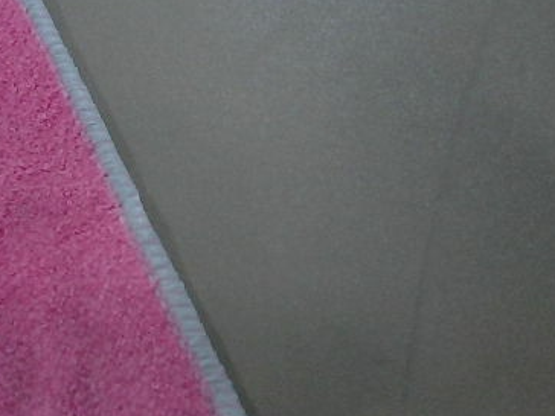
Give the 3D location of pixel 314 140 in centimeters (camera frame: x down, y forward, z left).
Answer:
(-1.8, 19.4, -1.0)

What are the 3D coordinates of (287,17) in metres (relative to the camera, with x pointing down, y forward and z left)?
(-0.057, 0.209, -0.003)

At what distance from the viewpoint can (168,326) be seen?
0.601 ft

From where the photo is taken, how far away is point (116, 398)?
0.588 feet

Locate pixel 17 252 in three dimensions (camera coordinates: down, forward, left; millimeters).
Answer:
(13, 201, 76)

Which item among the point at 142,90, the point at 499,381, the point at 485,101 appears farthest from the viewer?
the point at 142,90

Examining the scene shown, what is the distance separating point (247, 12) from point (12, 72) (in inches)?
3.14

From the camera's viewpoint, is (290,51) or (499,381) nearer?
(499,381)

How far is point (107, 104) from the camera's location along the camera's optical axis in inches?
8.44

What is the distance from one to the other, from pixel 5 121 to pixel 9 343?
72mm

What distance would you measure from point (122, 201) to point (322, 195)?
0.187ft

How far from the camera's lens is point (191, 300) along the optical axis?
0.616ft

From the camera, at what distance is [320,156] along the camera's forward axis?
19.3 centimetres

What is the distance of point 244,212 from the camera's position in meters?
0.192

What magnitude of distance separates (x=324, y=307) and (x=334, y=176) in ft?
0.115

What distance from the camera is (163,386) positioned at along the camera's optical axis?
7.00 inches

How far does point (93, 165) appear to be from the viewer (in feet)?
0.671

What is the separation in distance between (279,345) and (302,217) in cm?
3.4

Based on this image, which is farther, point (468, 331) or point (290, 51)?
point (290, 51)

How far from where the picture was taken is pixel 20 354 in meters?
0.190

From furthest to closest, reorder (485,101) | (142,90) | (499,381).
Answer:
(142,90), (485,101), (499,381)

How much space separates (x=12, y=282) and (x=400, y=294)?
0.355 feet

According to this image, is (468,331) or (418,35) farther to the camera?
(418,35)
